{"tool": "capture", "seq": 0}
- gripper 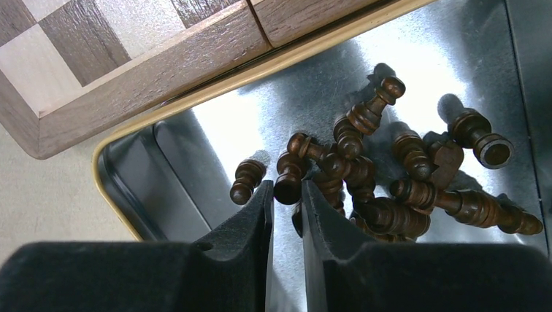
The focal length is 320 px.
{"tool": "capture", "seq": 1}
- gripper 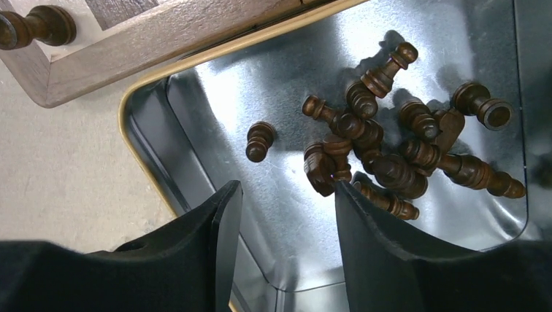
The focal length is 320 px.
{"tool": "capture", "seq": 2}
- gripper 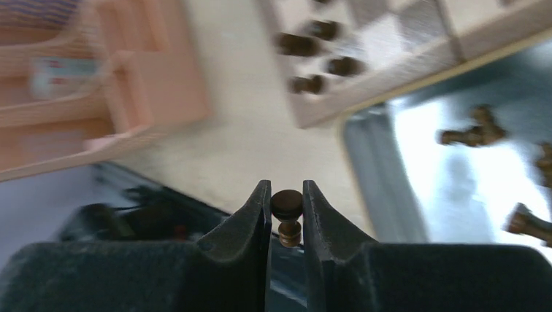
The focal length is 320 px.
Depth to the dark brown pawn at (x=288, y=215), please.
4.8 inches.
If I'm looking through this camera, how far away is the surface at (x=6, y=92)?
20.5 inches.
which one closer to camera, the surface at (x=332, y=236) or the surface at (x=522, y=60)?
The surface at (x=332, y=236).
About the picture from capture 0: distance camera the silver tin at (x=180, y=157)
7.2 inches.
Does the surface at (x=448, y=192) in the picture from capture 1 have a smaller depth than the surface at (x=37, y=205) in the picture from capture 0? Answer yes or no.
Yes.
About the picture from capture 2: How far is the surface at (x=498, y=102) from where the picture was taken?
8.0 inches.
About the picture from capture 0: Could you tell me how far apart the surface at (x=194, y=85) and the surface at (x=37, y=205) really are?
6.4 inches.
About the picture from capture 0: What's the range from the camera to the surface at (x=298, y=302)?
8.7 inches.
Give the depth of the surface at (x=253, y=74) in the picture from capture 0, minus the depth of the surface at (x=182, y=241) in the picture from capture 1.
1.1 inches.
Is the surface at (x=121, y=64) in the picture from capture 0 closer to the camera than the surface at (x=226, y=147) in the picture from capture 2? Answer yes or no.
Yes.
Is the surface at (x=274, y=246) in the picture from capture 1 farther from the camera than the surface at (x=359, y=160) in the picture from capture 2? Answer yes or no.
No.
